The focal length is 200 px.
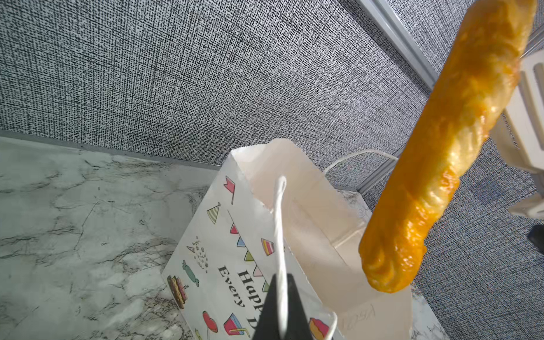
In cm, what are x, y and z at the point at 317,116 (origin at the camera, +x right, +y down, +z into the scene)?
(13.1, -14.0, 54.8)

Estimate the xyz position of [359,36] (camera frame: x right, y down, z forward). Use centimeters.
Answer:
(19.3, -27.5, 42.5)

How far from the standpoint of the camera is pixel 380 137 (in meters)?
0.703

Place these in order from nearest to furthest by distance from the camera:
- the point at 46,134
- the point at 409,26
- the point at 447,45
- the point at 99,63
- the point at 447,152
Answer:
the point at 447,152 < the point at 99,63 < the point at 46,134 < the point at 409,26 < the point at 447,45

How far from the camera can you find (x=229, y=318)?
0.704 feet

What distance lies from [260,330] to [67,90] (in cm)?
47.7

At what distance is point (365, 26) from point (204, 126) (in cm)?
41.0

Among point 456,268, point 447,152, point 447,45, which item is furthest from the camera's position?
point 456,268

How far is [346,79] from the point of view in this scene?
491 mm

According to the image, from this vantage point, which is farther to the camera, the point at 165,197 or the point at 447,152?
the point at 165,197

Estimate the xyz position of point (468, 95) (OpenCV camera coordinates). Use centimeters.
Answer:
(11.6, -4.1, 11.1)

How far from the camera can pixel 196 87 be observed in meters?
0.404

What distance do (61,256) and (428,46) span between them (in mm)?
816

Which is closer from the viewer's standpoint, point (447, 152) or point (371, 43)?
point (447, 152)

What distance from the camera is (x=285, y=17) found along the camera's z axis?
0.364 meters

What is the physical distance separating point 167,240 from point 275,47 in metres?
0.402

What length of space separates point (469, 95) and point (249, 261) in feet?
0.632

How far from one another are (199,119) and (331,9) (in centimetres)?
34.1

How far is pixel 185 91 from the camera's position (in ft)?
1.321

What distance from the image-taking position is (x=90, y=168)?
1.195ft

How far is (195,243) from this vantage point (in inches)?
9.16

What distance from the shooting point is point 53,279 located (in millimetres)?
257

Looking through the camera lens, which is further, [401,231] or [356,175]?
[356,175]
